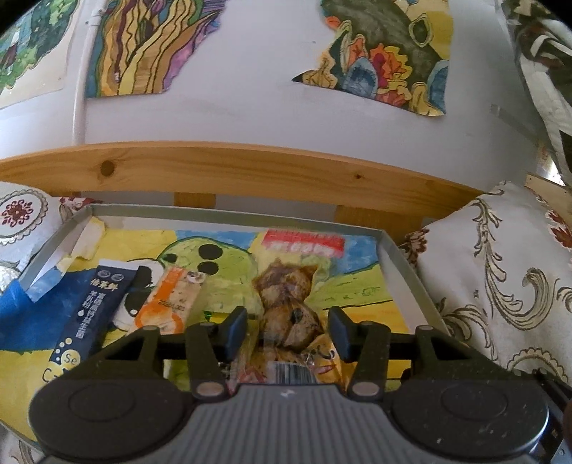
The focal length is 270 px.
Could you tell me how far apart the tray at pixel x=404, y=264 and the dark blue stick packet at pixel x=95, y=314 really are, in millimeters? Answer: 277 millimetres
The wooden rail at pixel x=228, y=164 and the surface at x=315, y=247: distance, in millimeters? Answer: The distance is about 124 millimetres.
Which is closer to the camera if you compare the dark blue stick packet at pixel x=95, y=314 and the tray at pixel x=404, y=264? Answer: The dark blue stick packet, I think.
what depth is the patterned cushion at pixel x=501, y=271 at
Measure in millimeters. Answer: It's about 187 millimetres away.
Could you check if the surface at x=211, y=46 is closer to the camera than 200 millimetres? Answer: No
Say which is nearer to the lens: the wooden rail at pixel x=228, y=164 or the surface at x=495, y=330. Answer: The surface at x=495, y=330 is nearer the lens.
